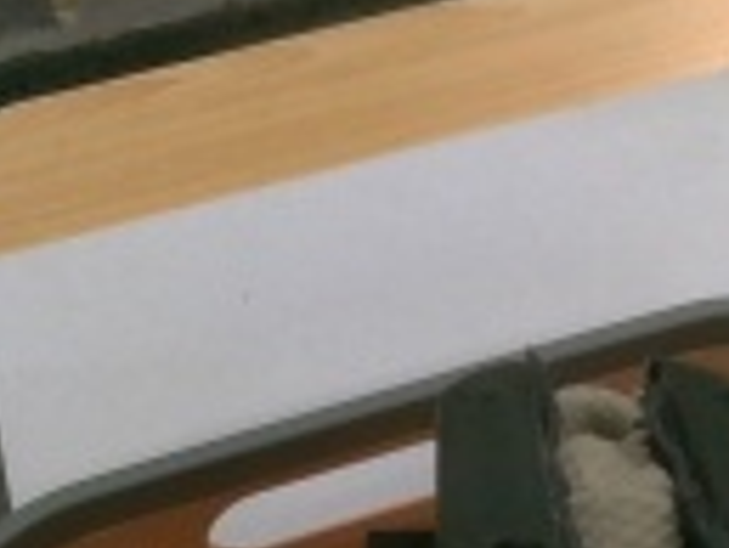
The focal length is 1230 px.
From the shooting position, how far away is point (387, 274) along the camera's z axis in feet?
1.21

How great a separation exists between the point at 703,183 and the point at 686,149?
0.63 inches

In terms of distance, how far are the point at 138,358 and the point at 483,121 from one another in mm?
159

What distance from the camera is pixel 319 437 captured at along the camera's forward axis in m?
0.23

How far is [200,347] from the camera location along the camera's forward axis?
1.157ft

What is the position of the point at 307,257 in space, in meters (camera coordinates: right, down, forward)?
(-0.016, -0.004, 0.374)

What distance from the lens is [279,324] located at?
0.36 meters

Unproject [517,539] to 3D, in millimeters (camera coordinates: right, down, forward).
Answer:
(10, 18, 80)

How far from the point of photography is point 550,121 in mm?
407

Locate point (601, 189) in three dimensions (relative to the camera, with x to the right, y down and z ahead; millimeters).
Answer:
(76, -26, 386)

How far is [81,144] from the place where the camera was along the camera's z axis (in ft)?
1.46

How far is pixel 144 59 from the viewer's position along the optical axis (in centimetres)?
142.4

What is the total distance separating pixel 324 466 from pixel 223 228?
0.16 metres

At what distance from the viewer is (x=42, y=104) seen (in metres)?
0.46

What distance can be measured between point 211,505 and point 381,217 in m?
0.17

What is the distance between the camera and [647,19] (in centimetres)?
47.5
